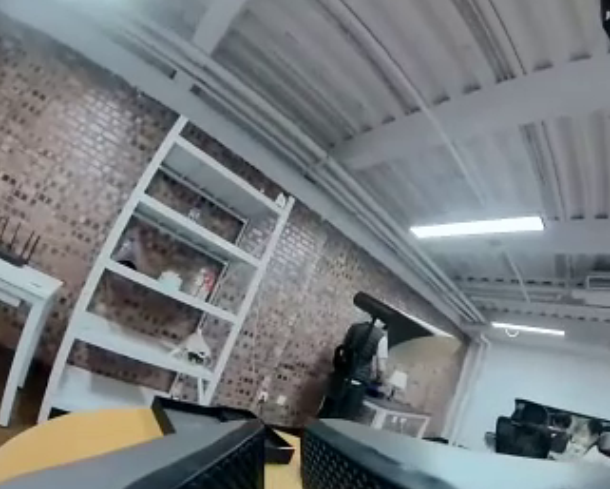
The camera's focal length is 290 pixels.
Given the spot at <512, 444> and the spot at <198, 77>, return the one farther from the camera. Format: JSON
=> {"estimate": "spot at <198, 77>"}
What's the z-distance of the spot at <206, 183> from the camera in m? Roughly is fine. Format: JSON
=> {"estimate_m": 2.2}
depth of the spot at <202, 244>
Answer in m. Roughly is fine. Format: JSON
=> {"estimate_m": 2.2}
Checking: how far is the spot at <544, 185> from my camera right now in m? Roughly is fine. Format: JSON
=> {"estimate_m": 2.2}
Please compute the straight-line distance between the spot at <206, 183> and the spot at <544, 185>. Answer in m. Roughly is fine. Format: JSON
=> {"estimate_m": 3.0}
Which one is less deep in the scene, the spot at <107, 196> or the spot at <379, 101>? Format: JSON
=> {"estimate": "spot at <107, 196>"}
